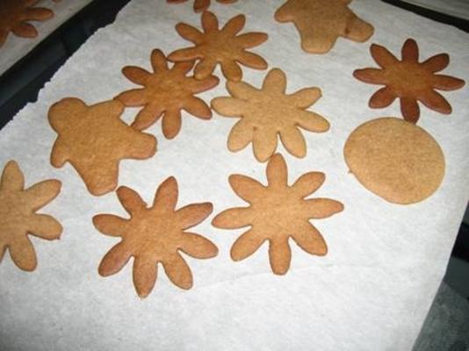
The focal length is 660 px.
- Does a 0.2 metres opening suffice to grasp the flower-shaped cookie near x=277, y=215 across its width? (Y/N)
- Y
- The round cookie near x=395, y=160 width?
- 7 centimetres
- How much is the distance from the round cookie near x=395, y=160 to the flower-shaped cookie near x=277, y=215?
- 9 centimetres
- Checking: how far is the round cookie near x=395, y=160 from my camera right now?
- 45 centimetres
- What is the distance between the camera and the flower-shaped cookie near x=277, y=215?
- 43 centimetres
